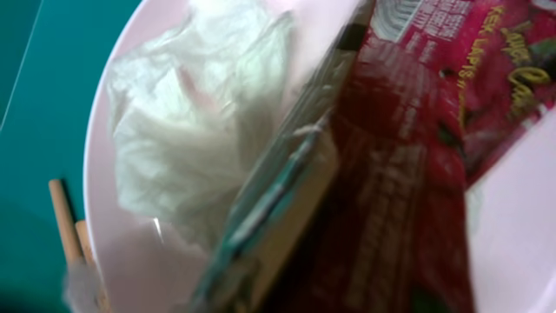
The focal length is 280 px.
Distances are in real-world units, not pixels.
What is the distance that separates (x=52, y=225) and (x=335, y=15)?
0.15 m

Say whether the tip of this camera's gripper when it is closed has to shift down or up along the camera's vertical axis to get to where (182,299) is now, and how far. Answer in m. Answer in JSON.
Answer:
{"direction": "down", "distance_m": 0.019}

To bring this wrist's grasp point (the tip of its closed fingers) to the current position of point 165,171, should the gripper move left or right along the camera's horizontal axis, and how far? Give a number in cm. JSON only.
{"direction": "left", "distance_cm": 4.0}

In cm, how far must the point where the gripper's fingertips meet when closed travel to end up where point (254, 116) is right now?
5.1

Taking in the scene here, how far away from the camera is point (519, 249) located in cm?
9.3

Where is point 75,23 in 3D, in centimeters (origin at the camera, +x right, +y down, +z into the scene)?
(-8.8, -5.8, 12.2)

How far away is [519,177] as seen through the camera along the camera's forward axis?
96mm

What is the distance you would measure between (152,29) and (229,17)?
28 mm

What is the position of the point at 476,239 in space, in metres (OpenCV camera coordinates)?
(0.070, 0.030, 0.098)

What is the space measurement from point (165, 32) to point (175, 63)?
11 mm

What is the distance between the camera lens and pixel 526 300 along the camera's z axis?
91 millimetres

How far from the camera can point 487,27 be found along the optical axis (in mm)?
98

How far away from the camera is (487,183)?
0.10m

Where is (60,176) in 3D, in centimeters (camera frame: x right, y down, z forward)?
(-9.4, 0.9, 12.2)

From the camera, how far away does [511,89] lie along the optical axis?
9.6 cm

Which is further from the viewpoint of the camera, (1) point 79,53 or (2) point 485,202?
(1) point 79,53

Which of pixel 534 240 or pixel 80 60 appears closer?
pixel 534 240

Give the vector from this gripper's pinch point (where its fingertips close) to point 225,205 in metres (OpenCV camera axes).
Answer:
(-0.018, -0.016, 0.009)

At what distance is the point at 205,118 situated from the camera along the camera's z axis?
107mm

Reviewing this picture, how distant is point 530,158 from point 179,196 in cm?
12.3

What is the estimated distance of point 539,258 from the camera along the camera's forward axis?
0.09 metres

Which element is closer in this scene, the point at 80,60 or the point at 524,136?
the point at 524,136

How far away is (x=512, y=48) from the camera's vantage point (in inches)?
3.79
